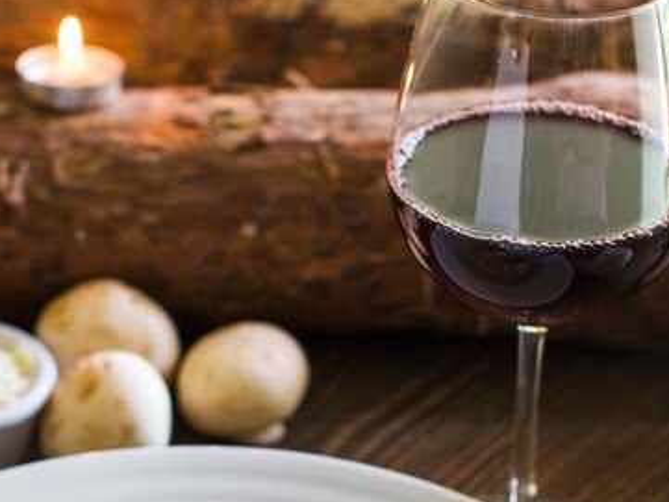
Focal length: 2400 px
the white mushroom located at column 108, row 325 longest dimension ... 2.1 inches
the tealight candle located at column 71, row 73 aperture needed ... 1.5 inches
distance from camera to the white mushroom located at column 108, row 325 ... 36.3 inches
